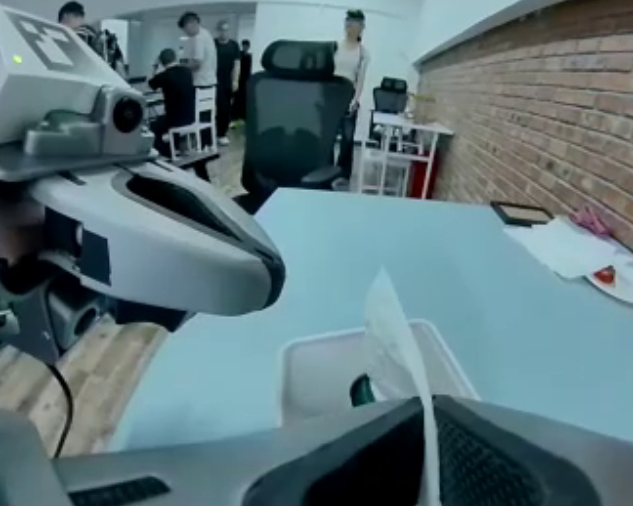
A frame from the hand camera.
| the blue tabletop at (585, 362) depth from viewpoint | 8 inches |
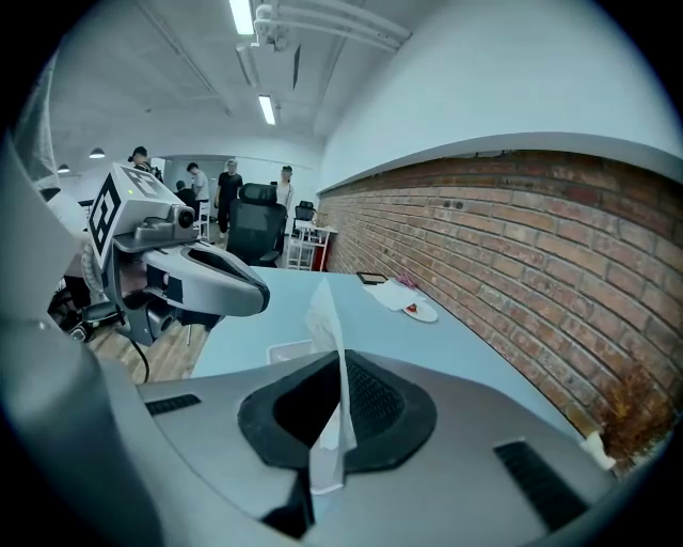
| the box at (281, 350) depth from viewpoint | 9 inches |
